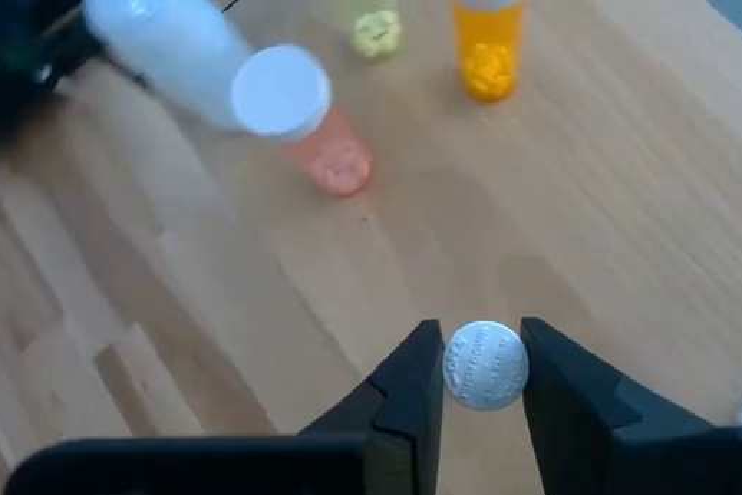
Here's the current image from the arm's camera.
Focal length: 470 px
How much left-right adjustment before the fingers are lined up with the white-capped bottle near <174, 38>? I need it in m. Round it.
Left 0.09 metres.
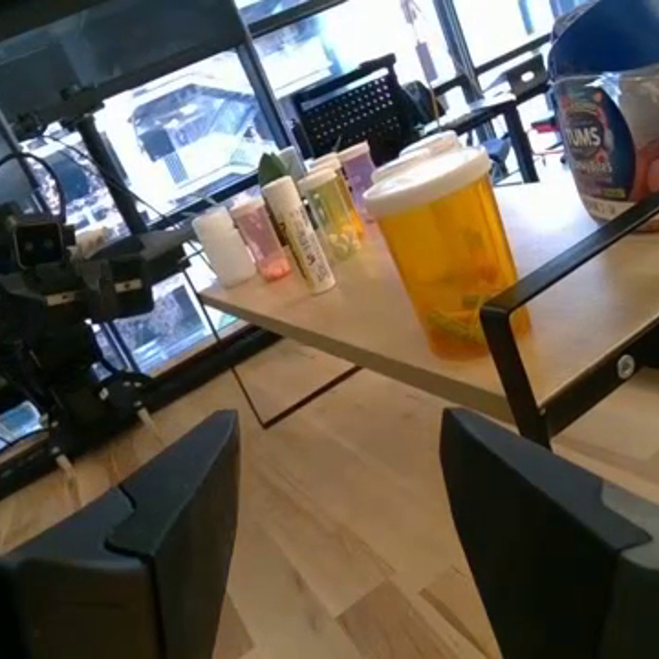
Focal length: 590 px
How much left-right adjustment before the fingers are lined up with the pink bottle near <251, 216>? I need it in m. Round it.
Left 0.04 metres.
